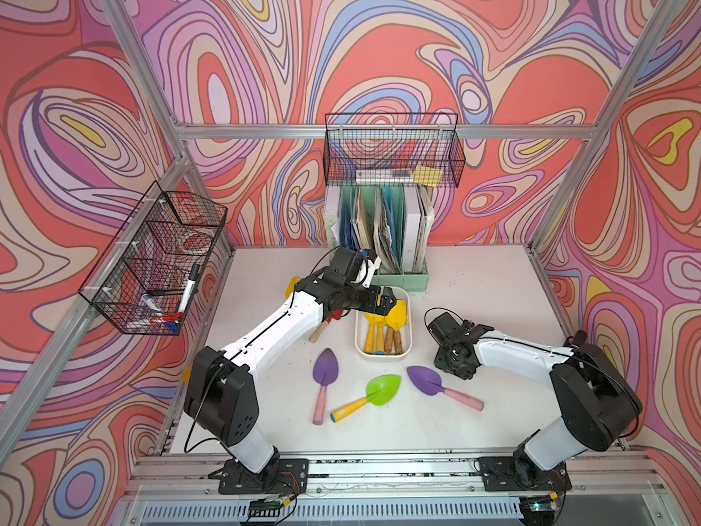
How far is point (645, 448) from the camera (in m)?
0.782
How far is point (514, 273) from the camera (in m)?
1.154
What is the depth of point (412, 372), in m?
0.905
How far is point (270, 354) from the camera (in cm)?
49.3
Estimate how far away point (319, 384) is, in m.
0.889
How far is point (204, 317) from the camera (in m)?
1.087
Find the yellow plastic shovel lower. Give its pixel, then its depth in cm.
(369, 339), 96.0 cm
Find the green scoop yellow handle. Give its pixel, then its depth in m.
(380, 391), 0.880 m
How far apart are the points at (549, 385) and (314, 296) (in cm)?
41.3
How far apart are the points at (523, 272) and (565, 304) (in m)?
0.169
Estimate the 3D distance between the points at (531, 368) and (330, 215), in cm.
64.5
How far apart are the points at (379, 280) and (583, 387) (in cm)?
65.6
